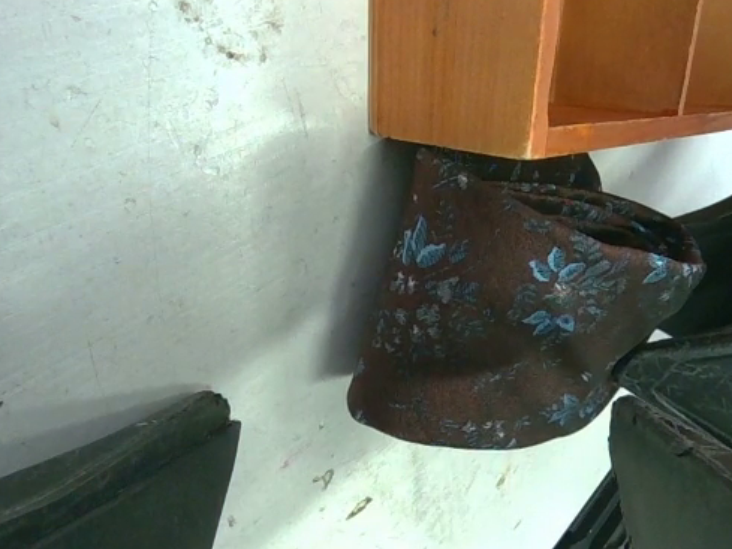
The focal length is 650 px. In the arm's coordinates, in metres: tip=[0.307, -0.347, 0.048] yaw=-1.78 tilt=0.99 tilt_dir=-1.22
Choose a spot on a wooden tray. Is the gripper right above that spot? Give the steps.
Wooden tray: at (541, 62)
Spot straight below the gripper: (304, 359)
Gap right in the picture ≈ 0.027 m
Gap up in the picture ≈ 0.073 m
Picture right, in the arm's axes = (cos(yaw), sin(yaw)) = (cos(-1.78), sin(-1.78)) = (-0.208, -0.978)
Picture up, in the arm's axes = (-sin(yaw), cos(yaw)) = (0.978, -0.208)
Move = gap right · picture right + gap up · picture up = 0.027 · (-0.208, -0.978) + 0.073 · (0.978, -0.208) = (0.066, -0.042) m
Goal = tip + move = (0.307, -0.347) + (0.066, -0.042) = (0.373, -0.389) m
Distance to move = √(0.066² + (-0.042)²) = 0.078 m
Lined up (within 0.02 m)? 0.078 ≥ 0.02, so no
